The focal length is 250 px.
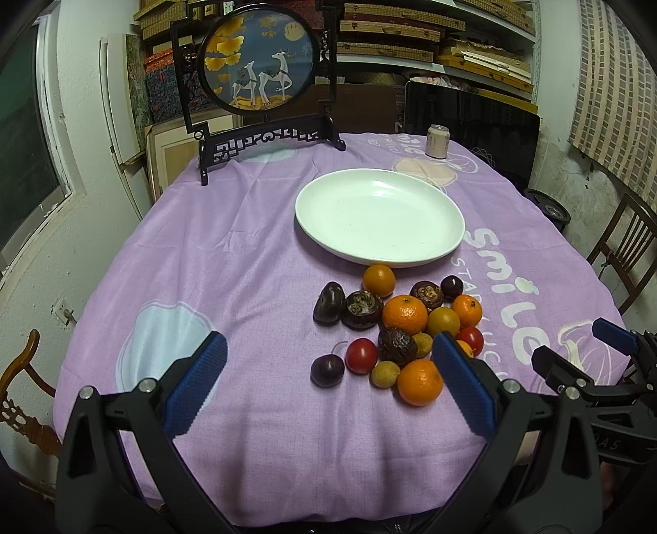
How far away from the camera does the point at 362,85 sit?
108.1cm

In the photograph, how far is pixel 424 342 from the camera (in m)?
0.216

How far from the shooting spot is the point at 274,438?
166 millimetres

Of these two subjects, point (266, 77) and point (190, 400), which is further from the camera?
point (266, 77)

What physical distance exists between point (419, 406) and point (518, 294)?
21.4 centimetres

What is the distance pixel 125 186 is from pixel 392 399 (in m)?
1.604

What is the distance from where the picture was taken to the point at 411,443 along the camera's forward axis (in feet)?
0.522

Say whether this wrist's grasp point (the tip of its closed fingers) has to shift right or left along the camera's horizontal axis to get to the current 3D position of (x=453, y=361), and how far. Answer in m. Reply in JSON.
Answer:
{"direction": "right", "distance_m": 0.050}

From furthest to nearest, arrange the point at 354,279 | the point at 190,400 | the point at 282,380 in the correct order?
the point at 354,279
the point at 282,380
the point at 190,400

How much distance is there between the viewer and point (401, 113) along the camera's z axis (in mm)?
1173

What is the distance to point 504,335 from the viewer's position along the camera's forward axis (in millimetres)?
232

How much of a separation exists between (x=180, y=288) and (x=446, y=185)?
0.532 meters

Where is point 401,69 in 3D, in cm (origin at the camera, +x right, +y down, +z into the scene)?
(42.0, -109.5, 109.5)

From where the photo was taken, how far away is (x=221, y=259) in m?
0.327

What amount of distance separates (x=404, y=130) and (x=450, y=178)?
86.1 centimetres

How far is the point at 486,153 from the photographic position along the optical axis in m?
1.213

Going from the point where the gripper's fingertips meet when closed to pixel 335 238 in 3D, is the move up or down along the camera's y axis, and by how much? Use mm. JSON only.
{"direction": "up", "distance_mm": 65}

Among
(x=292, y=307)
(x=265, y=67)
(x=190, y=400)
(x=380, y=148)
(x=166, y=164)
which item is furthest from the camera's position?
(x=166, y=164)

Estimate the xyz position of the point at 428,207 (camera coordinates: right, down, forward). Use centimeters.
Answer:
(17.3, -9.3, 40.7)

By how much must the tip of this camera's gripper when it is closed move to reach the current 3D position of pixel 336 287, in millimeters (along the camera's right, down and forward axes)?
(8, -8, 119)

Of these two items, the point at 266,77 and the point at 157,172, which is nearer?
the point at 266,77

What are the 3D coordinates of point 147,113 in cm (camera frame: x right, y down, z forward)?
(-114.4, -93.0, 107.8)

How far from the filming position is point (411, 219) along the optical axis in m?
0.388

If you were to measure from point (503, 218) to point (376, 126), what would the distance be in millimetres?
1046

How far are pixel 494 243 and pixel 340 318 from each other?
0.287 m

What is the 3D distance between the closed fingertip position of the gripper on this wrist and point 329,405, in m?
0.108

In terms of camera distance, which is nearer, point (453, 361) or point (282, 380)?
point (453, 361)
